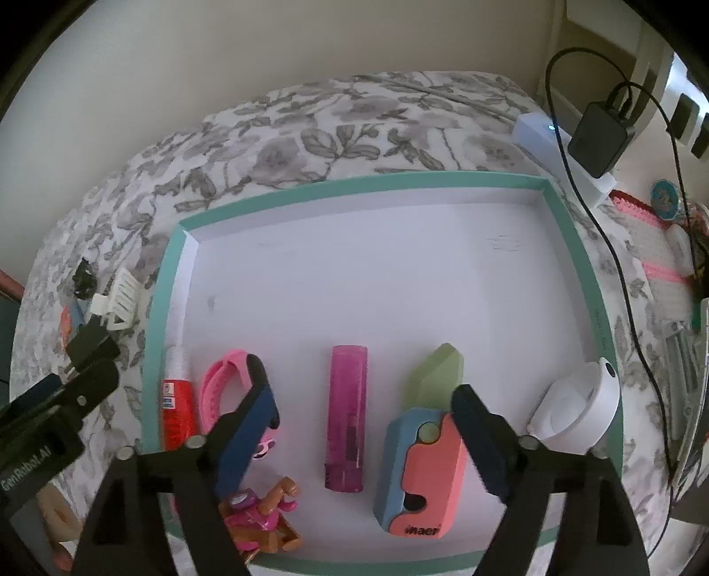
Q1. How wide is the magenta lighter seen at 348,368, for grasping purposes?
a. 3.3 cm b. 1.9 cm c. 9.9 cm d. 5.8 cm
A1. b

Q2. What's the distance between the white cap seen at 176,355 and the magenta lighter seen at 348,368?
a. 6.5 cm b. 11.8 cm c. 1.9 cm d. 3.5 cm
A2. b

